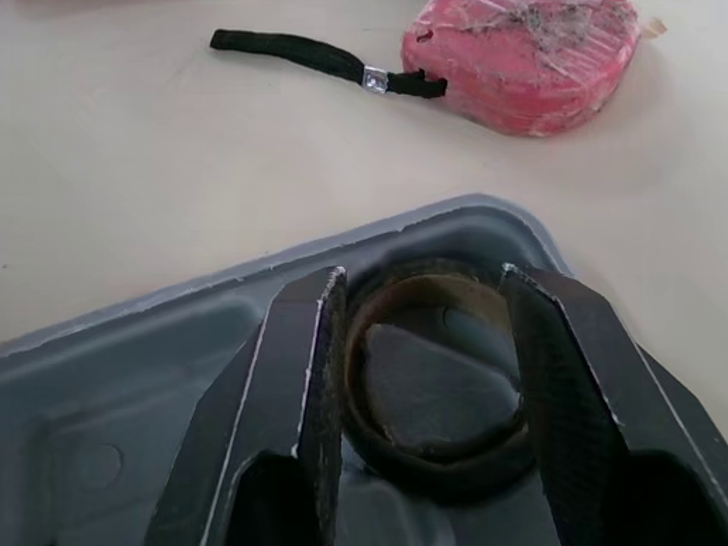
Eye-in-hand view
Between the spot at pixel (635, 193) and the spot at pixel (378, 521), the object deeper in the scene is the spot at pixel (635, 193).
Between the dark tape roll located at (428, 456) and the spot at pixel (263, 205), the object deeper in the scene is the spot at pixel (263, 205).
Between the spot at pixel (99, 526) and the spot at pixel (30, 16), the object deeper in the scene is the spot at pixel (30, 16).
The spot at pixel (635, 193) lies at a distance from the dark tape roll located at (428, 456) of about 7.9 centimetres.
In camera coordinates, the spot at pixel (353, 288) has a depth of 11.0 centimetres.
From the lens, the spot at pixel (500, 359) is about 10.5 centimetres away.
